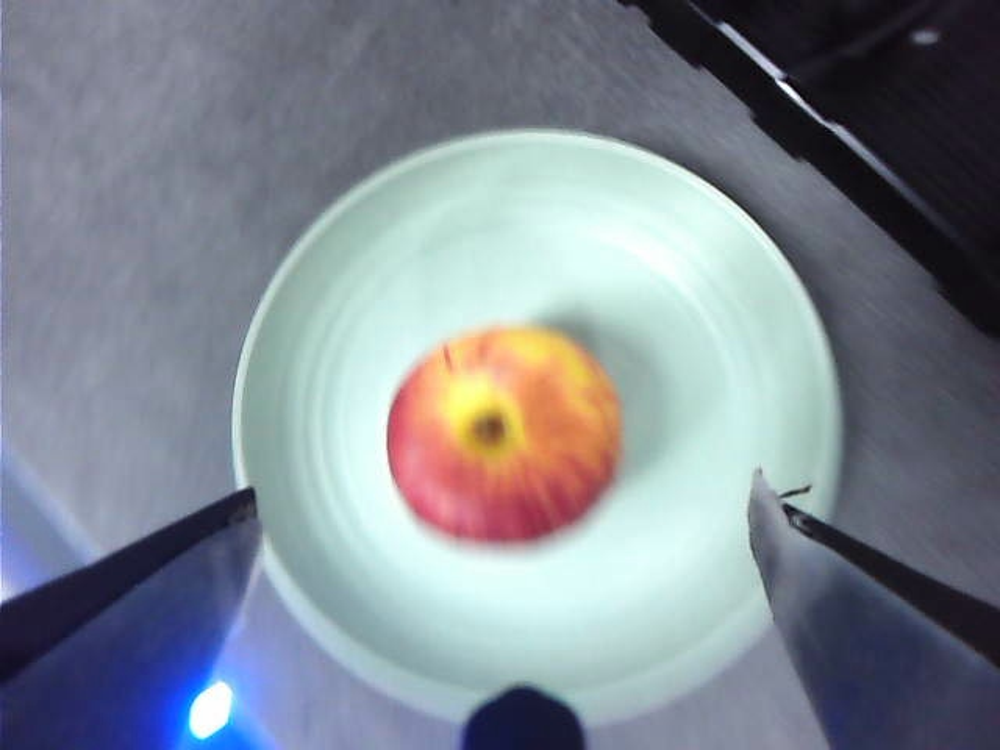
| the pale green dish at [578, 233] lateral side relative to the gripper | right |
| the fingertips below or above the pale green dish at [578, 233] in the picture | below |
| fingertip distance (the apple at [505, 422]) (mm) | 58 |
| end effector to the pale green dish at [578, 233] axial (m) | 0.134 |
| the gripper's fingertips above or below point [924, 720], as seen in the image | above |
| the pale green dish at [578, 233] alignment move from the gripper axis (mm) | 24 right, 29 up |
